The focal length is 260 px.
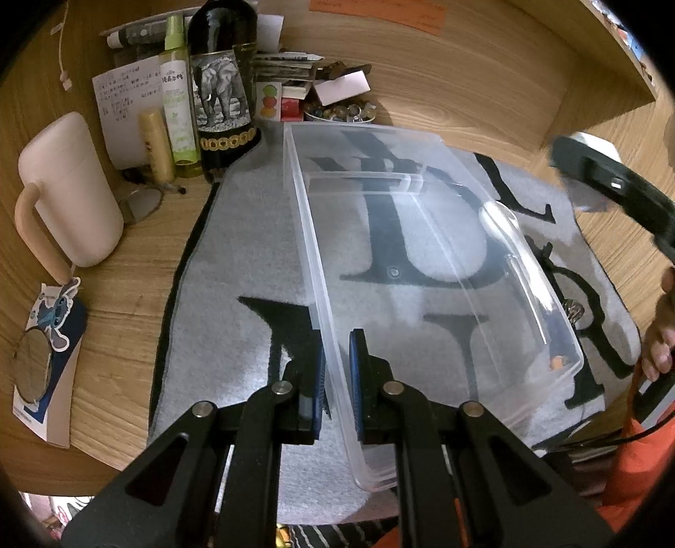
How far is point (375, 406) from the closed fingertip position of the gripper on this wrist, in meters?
0.059

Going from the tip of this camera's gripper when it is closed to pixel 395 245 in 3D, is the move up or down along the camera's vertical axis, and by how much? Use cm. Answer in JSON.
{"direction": "up", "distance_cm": 6.0}

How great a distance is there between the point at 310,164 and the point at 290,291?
12.8 cm

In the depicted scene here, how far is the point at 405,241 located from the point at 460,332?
0.099m

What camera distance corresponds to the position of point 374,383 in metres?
0.083

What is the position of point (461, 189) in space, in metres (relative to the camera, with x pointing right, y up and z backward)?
(0.118, 0.079, -0.217)

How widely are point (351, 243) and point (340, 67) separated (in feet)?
0.846

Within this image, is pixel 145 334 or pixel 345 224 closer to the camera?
pixel 145 334

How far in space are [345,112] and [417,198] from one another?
159 mm

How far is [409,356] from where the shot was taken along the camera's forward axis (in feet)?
0.579

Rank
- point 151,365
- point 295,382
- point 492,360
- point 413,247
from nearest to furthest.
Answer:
1. point 295,382
2. point 151,365
3. point 492,360
4. point 413,247

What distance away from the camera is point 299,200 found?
0.471 feet

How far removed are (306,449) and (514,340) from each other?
0.197m

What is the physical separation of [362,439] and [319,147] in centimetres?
23.1

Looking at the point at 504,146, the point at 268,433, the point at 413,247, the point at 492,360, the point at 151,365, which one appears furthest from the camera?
the point at 504,146

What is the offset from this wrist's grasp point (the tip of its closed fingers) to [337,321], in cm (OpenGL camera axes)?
(0.0, -0.1, -5.5)

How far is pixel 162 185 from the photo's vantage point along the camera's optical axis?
26.3 centimetres

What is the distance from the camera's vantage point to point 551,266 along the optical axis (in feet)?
0.823

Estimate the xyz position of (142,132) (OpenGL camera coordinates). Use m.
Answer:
(-0.233, 0.169, -0.210)

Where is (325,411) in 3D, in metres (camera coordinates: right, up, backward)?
(-0.007, -0.088, -0.147)

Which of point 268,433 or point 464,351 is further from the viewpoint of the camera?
point 464,351

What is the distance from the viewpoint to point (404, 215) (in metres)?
0.263

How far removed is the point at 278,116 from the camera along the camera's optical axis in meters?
0.285

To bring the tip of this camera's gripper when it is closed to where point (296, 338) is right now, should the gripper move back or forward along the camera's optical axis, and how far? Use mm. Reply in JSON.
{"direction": "forward", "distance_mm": 42}

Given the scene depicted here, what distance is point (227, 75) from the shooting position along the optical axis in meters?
0.169

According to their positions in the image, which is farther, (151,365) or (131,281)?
(131,281)

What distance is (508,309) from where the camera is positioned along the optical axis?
209mm
